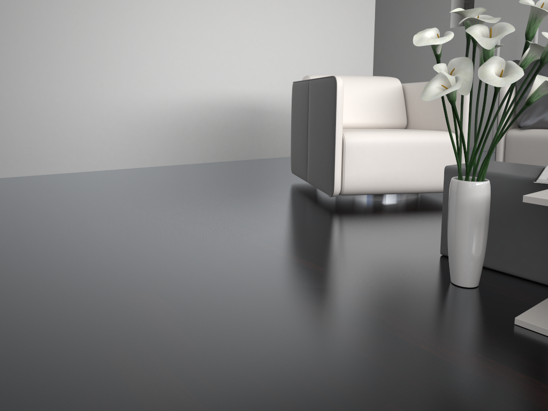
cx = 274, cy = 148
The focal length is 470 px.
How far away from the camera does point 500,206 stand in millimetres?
1468

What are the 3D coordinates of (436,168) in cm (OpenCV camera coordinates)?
(85, 10, 246)

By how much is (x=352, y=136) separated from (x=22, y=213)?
1601mm

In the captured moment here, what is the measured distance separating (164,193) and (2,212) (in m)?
0.80

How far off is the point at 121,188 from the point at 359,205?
141 centimetres

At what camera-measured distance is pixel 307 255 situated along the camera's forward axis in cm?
163

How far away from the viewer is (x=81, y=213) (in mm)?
2183

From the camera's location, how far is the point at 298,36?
4.50 meters

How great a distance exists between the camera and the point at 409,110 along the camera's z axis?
3.01m

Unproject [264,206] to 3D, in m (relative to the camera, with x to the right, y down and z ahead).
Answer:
(-0.05, 0.29, 2.37)

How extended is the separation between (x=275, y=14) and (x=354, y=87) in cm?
166

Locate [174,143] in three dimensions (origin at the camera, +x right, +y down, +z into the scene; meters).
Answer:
(-0.81, -0.05, 3.83)

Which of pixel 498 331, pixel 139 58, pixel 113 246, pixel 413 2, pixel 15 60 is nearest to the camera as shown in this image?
pixel 498 331

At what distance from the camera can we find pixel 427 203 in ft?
8.25

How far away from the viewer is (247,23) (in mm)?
4151

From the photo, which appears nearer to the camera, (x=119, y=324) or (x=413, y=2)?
(x=119, y=324)

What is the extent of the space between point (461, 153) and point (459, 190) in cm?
11

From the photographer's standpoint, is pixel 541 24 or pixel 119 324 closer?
pixel 119 324

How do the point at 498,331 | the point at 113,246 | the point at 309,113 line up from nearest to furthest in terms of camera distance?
the point at 498,331 → the point at 113,246 → the point at 309,113

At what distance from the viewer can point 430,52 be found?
6178 mm

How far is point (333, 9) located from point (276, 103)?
1173 mm

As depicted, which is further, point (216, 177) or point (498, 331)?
point (216, 177)

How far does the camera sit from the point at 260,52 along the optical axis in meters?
4.26
